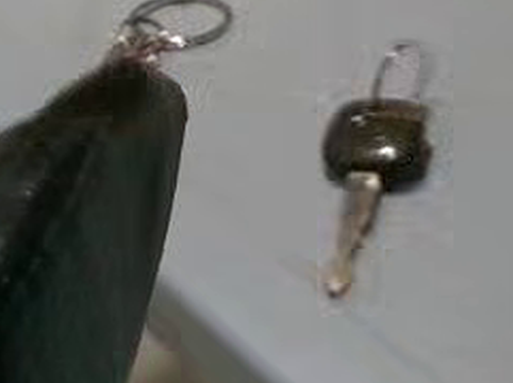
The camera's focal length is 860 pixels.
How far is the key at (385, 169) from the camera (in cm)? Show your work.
Real span ≈ 3.2 cm
Edges: (327, 170), (427, 169)
Span in the image = √((427 - 327)² + (170 - 169)²) = 100 px
Depth = focal length × real span / span in the image = 860 × 3.2 / 100 = 27.5 cm
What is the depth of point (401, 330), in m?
0.23
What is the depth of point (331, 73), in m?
0.32
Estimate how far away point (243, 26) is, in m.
0.35
